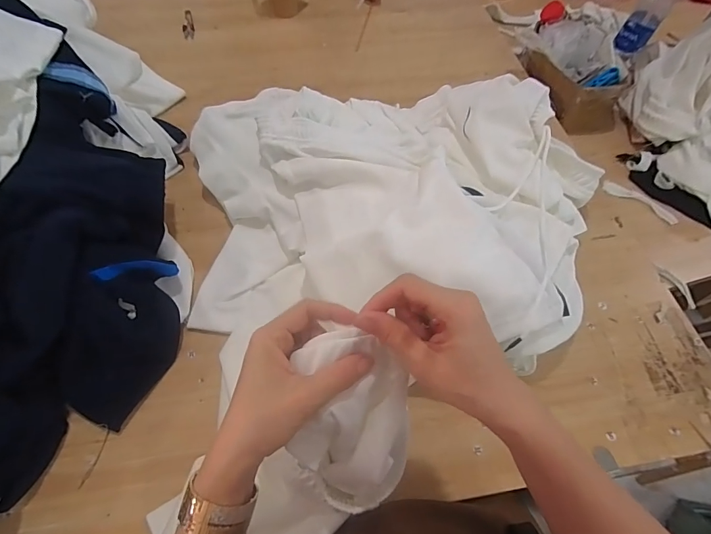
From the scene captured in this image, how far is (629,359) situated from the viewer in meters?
0.539

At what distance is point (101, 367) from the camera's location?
1.470ft

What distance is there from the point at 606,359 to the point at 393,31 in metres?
0.795

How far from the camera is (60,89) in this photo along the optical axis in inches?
19.45

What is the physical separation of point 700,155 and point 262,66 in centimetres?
84.3

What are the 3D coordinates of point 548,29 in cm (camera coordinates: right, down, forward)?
(37.4, -46.3, 77.7)

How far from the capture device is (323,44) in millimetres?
855

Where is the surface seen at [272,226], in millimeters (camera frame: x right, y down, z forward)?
(-132, -63, 597)

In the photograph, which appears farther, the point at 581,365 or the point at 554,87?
the point at 554,87

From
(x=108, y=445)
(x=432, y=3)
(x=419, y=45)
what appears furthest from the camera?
(x=432, y=3)

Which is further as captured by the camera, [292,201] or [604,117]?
[604,117]

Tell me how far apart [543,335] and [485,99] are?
353 millimetres

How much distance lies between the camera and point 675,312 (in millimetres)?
572

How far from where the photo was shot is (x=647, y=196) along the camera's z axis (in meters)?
0.740

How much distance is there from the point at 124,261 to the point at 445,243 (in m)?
0.398

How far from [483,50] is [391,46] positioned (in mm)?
200

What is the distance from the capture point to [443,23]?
2.995 feet

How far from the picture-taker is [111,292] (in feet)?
1.479

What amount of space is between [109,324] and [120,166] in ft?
0.635

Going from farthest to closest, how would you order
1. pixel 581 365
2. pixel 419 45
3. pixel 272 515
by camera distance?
pixel 419 45, pixel 581 365, pixel 272 515

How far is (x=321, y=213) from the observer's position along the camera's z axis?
0.554 metres

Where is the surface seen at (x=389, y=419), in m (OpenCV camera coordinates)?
(0.025, 0.119, 0.301)

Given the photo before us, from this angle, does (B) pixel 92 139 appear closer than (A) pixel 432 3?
Yes
